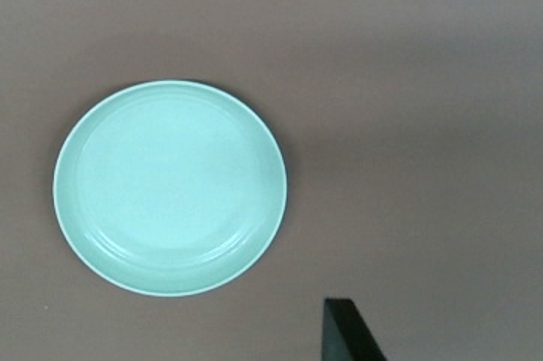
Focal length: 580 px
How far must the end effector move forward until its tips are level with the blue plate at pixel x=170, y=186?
About 34.6 cm along the axis.
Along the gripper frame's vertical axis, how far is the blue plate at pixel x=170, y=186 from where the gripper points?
Shift 5.7 cm down.
